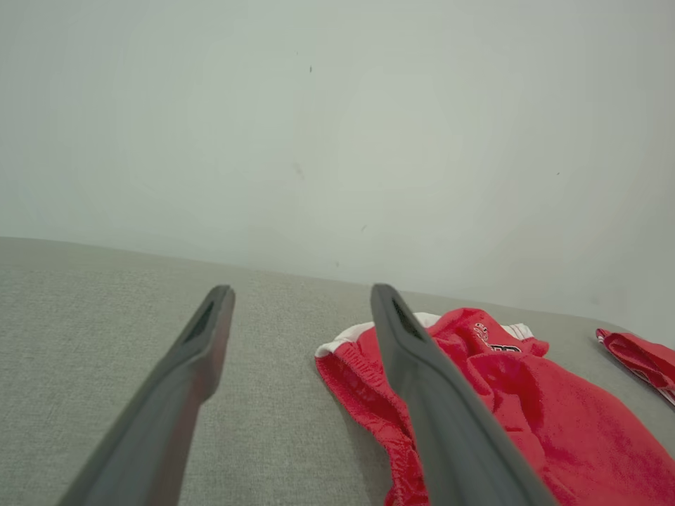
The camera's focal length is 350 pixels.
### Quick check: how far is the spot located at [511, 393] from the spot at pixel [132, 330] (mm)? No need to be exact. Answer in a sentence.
A straight line from the spot located at [511, 393] to the spot at pixel [132, 330] would be 291 mm long.

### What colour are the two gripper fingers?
The gripper fingers are grey.

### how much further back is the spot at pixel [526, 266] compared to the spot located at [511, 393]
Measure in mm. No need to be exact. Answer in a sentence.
Along the optical axis, the spot at pixel [526, 266] is offset behind the spot located at [511, 393] by 621 mm.

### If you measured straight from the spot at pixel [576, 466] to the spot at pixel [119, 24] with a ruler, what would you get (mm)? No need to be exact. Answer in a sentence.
In the real scene, the spot at pixel [576, 466] and the spot at pixel [119, 24] are separated by 694 mm, point to point.

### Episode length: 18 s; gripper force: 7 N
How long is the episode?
18 s

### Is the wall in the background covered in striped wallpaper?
No, it's plain, with a few small marks.

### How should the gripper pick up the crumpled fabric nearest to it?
Pinch a raised fold and lift gently.

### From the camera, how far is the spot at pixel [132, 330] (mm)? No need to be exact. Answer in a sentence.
The spot at pixel [132, 330] lies at roughly 251 mm from the camera.

